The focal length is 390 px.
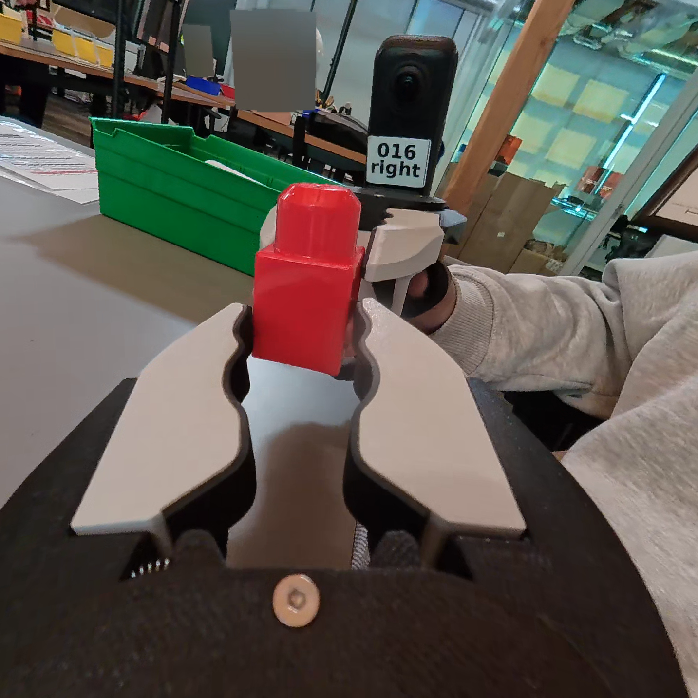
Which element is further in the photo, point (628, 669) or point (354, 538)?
point (354, 538)

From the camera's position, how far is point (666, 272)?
343 mm

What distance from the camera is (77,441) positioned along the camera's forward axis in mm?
72

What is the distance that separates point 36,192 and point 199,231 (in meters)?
0.21

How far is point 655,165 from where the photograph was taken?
3.41m

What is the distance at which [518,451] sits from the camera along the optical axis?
0.08 m

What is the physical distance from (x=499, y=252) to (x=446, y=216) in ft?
14.97

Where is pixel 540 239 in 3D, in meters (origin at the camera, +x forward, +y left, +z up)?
(4.717, -2.132, 1.259)

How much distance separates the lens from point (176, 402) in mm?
82

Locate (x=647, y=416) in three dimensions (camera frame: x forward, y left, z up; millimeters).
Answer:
(260, -175, -39)

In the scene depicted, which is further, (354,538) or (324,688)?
(354,538)

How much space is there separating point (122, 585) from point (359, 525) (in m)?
0.18

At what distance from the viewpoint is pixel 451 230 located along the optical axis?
18.5cm

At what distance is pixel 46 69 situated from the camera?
180.4 centimetres

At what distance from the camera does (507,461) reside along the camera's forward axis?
3.05 inches

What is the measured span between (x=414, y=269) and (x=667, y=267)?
297mm
